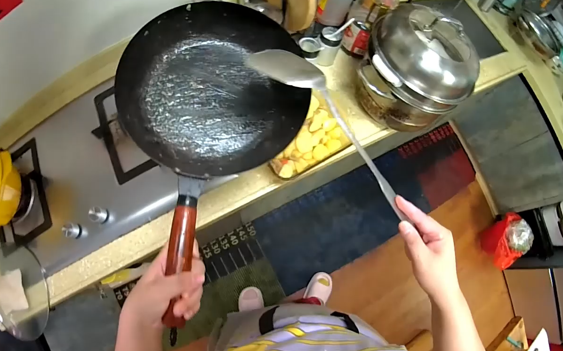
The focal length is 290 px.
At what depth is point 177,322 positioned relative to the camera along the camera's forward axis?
0.30 meters

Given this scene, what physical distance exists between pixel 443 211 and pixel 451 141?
500 mm

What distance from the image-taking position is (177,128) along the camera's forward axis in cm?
42.4

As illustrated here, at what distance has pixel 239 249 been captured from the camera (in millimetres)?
1416

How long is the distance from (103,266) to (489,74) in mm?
1411

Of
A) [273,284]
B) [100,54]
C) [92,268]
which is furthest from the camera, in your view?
[273,284]

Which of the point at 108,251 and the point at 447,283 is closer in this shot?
the point at 447,283

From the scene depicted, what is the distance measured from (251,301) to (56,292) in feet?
3.12

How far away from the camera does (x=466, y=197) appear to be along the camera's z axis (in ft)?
5.82

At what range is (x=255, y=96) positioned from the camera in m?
0.47

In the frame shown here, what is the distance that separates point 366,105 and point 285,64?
0.41 metres

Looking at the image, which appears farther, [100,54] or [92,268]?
[100,54]

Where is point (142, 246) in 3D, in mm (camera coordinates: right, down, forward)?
(-320, 159, 599)

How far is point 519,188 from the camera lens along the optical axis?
4.343ft

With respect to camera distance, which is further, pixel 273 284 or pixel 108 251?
pixel 273 284

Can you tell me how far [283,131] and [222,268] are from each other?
111.5cm

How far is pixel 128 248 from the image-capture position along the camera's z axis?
0.59 m

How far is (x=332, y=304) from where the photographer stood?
4.353ft

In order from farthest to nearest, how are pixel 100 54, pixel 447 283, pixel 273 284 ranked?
pixel 273 284
pixel 100 54
pixel 447 283

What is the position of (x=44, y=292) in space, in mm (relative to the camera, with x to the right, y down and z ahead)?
(-603, 280, 509)

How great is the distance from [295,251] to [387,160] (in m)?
0.81

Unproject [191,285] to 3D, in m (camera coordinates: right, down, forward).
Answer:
(-0.103, 0.125, 0.305)

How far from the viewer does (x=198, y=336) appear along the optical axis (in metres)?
1.27
